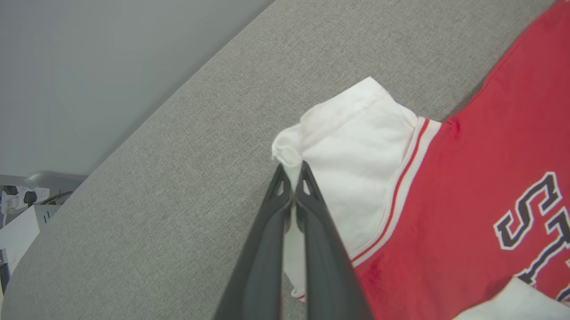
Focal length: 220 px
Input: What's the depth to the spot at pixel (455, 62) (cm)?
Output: 18.9
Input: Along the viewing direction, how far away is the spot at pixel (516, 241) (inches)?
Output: 6.0
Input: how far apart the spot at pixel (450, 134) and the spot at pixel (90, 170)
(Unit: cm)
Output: 68.1
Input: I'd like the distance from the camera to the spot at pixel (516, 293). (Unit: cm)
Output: 13.8
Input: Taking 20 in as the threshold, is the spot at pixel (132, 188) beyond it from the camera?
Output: No
